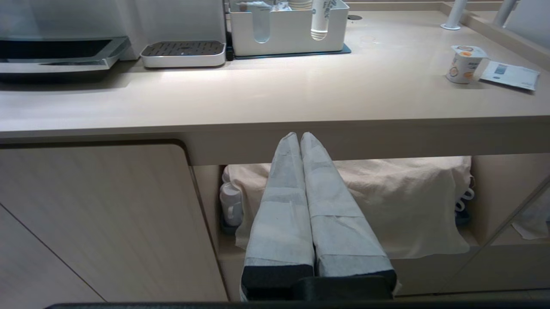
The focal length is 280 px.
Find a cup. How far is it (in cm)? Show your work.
Position in the image: (465, 64)
Opposite edges: (462, 83), (470, 46)
Apparent size = √((470 - 462)² + (83 - 46)²) = 38 px
True size ≈ 7.7 cm
Distance from the camera = focal length × true size / apparent size = 280 × 7.7 / 38 = 56.7 cm
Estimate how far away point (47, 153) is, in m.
0.503
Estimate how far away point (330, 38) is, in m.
0.686
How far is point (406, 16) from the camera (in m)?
0.949
